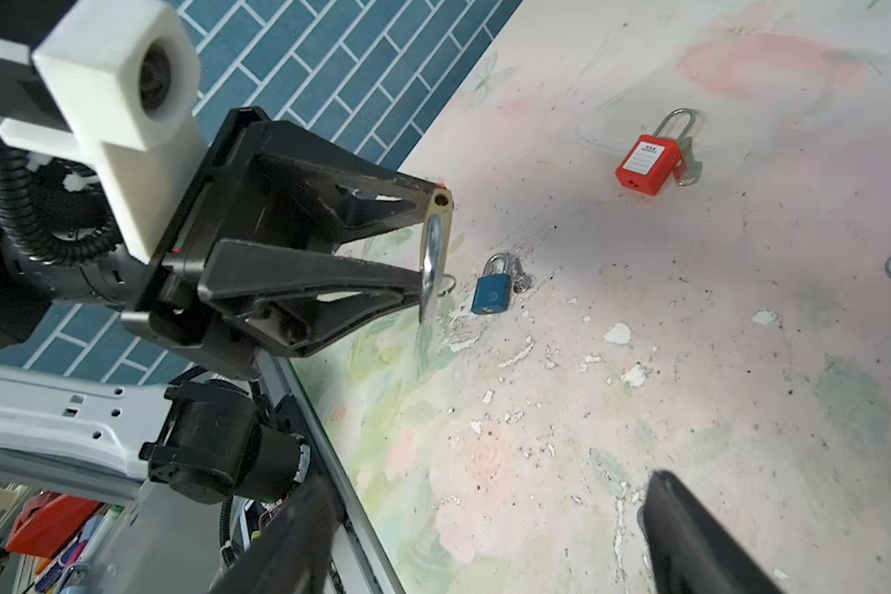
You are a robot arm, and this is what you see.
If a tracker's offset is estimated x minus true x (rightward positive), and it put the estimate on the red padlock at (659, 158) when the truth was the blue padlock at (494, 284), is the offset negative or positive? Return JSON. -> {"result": "positive"}
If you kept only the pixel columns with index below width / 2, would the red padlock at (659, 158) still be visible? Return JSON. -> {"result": "no"}
